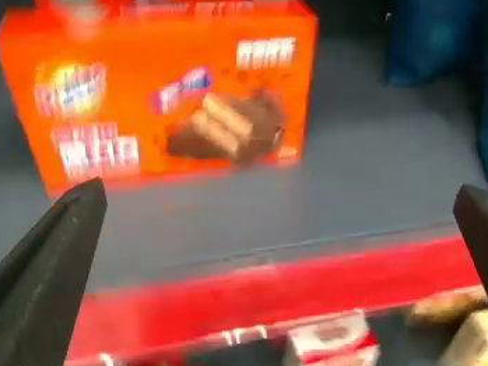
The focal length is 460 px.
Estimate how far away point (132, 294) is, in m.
0.253
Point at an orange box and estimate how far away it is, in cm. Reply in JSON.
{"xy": [161, 88], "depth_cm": 28.2}
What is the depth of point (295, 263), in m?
0.269
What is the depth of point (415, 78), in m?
0.420
